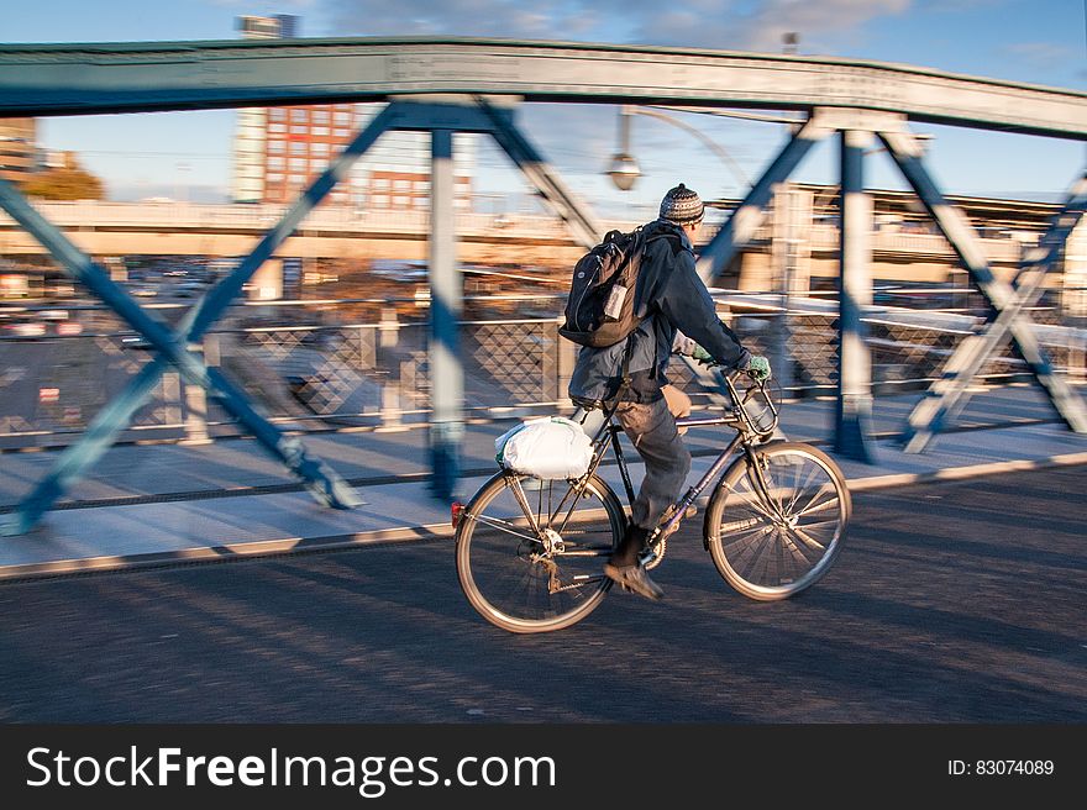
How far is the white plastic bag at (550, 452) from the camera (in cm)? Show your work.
Edge pixels: (495, 451), (593, 447)
Actual size ≈ 39.0 cm
Size in pixels = √((593 − 495)² + (451 − 447)²) = 98 px
Focal length ≈ 1190 px
Distance from the camera = focal length × actual size ÷ size in pixels = 1190 × 39.0 ÷ 98 = 473.6 cm
